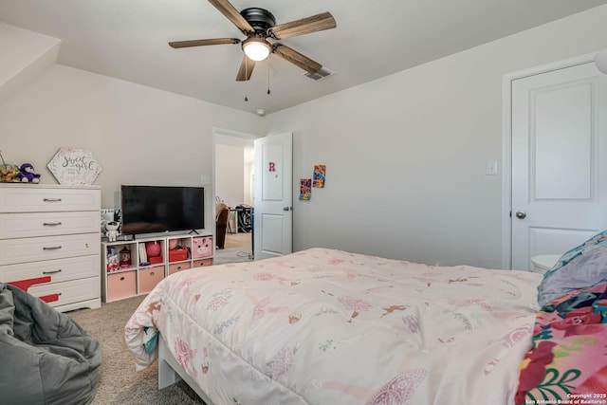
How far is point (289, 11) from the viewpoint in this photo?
2078 millimetres

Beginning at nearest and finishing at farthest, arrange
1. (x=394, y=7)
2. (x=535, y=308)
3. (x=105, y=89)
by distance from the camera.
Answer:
(x=535, y=308) < (x=394, y=7) < (x=105, y=89)

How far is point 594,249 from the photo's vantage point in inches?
37.2

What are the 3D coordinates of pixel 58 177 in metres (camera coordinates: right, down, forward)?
(-2.49, -0.25, 2.89)

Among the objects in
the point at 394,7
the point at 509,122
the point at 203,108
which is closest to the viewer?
the point at 394,7

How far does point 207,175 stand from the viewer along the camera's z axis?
4.07 m

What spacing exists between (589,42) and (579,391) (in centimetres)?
277

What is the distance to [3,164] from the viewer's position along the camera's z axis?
2.56m

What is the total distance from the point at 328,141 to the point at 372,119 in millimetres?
666

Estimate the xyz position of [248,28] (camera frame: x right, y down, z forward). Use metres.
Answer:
(-0.38, -1.18, 1.93)

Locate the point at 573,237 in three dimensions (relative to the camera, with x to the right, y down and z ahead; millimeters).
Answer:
(2036, 265, 2150)

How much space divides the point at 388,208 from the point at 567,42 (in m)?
1.95

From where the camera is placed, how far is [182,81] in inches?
131

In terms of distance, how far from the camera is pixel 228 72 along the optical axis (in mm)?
3088

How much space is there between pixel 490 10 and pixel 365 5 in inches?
36.2

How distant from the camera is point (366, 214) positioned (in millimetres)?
3385

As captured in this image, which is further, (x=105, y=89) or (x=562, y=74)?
(x=105, y=89)

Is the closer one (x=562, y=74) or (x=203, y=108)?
(x=562, y=74)

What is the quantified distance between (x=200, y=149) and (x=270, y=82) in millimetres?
1397

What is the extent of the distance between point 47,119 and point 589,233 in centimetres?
484

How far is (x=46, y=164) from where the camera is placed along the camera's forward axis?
2850mm

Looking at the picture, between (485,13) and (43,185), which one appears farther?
(43,185)

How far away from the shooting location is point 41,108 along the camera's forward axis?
281 centimetres
